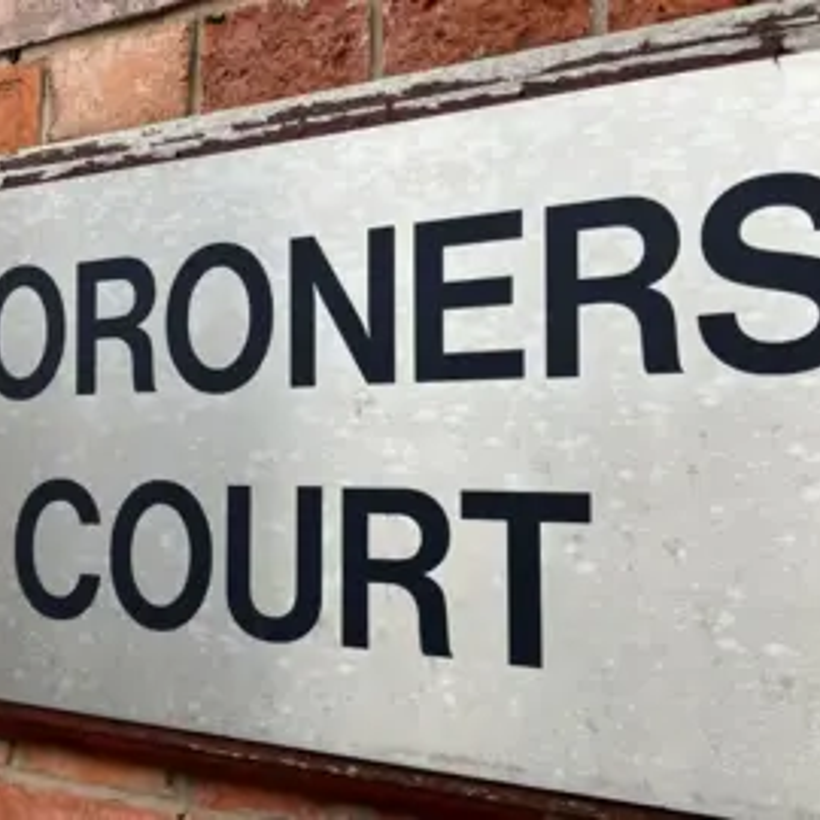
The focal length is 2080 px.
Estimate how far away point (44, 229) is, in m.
1.164
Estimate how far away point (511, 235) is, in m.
0.995
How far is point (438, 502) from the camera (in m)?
1.012
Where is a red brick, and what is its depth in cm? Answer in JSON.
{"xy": [92, 769], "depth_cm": 115.6}
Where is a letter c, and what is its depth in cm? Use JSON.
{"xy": [28, 551], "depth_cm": 115.9}
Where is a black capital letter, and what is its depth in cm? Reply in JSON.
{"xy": [782, 277], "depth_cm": 93.1}
